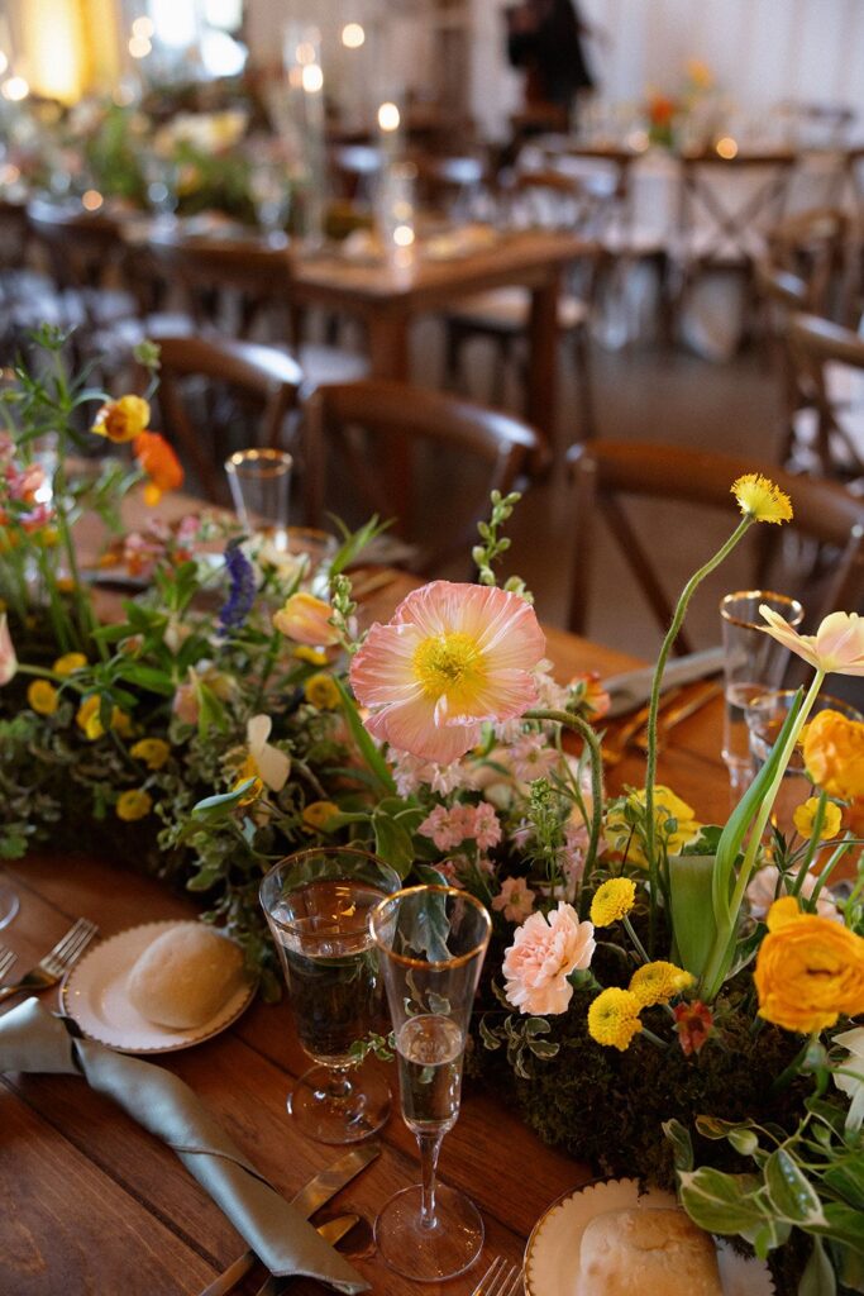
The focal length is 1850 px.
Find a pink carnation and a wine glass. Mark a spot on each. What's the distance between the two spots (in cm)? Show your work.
Pink carnation: at (547, 959), depth ≈ 106.1 cm
Wine glass: at (432, 1066), depth ≈ 104.2 cm
Offset in the image plane ≈ 8.7 cm
Depth offset = 106.1 - 104.2 = 1.9 cm
Straight-line distance = sqrt(offset in the image plane^2 + depth offset^2) = sqrt(8.7^2 + 1.9^2) = 8.9 cm
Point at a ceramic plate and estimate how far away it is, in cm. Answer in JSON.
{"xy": [114, 1005], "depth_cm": 129.4}
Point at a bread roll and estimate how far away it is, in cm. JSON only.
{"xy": [185, 976], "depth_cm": 127.8}
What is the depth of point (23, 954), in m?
1.348
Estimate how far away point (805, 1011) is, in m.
0.953
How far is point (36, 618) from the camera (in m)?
1.626
